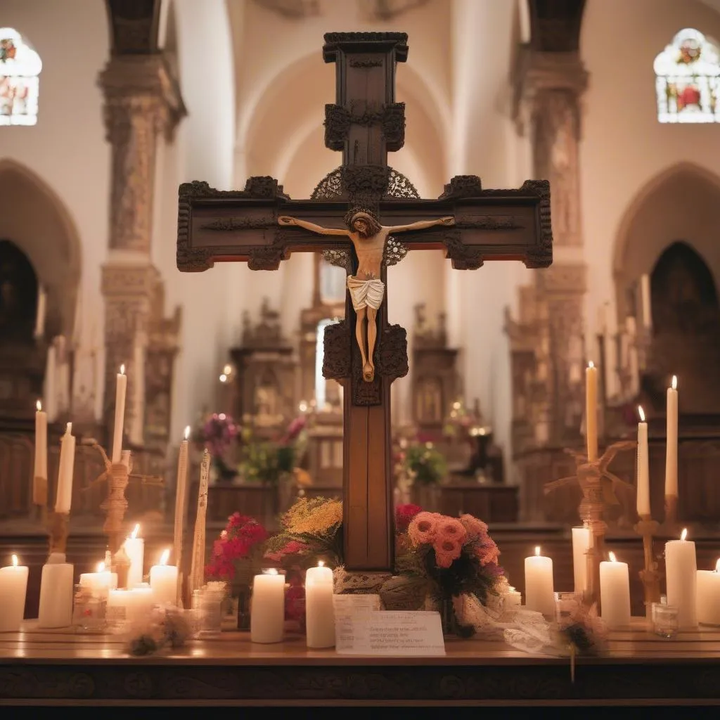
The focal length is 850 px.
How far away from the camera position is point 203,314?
48.1 feet

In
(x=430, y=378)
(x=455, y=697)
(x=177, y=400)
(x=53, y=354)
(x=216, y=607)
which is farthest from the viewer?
(x=430, y=378)

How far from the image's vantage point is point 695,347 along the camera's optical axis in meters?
12.3

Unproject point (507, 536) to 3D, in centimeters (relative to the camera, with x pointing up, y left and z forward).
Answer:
(-153, -127, 731)

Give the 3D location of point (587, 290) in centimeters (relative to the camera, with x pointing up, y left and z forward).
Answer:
(89, -293, 1091)

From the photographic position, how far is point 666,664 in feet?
7.61

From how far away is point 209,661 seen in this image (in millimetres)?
2305

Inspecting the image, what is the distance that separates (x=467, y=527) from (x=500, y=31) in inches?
466

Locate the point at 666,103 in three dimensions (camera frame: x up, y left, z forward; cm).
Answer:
(361, -431, 1189)

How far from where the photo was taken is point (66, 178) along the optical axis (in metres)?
11.2

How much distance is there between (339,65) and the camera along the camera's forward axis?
3.66m

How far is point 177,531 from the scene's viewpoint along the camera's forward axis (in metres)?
2.95

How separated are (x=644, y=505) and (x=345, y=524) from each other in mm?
1080

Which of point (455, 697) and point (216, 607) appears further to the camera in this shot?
point (216, 607)

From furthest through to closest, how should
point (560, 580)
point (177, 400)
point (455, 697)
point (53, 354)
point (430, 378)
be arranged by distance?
point (430, 378) > point (177, 400) > point (53, 354) > point (560, 580) > point (455, 697)

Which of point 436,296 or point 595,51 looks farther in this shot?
point 436,296

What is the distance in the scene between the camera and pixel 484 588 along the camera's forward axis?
2916 mm

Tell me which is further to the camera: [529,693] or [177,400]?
[177,400]

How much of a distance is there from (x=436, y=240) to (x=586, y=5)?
932 cm

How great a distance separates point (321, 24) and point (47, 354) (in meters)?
9.32

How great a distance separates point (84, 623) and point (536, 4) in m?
10.7

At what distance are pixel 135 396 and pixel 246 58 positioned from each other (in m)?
8.99

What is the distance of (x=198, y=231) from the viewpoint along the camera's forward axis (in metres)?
3.55
